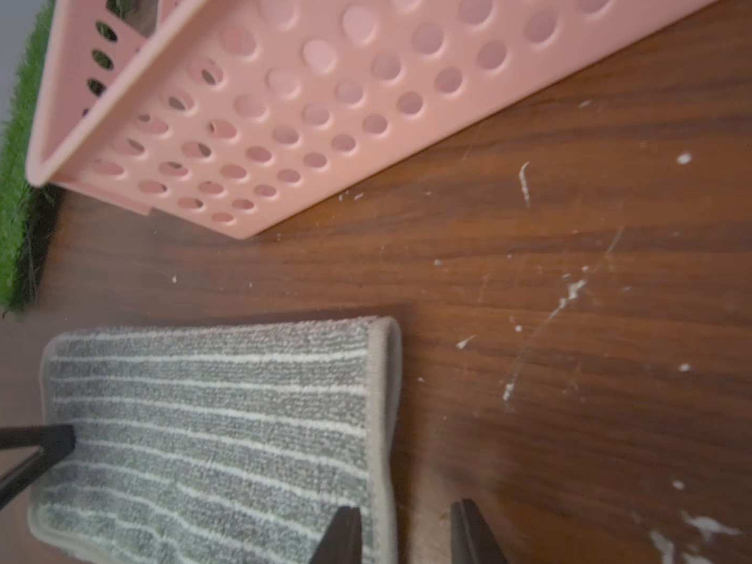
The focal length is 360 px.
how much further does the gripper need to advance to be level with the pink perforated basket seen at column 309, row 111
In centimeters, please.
Around 7.8 centimeters forward.
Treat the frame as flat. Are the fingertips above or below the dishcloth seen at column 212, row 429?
The fingertips appear below the dishcloth seen at column 212, row 429 in the frame.
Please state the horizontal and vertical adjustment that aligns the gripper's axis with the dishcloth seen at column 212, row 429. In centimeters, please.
The alignment correction needed for the dishcloth seen at column 212, row 429 in the tool frame is 8.6 centimeters to the left and 3.3 centimeters down.
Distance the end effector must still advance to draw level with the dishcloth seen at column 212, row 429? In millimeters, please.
That'd be 68 millimeters.
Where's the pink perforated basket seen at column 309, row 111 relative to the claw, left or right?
Left!
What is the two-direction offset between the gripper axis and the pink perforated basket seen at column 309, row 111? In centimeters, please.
Move the gripper 2.8 centimeters to the left and 9.3 centimeters up.
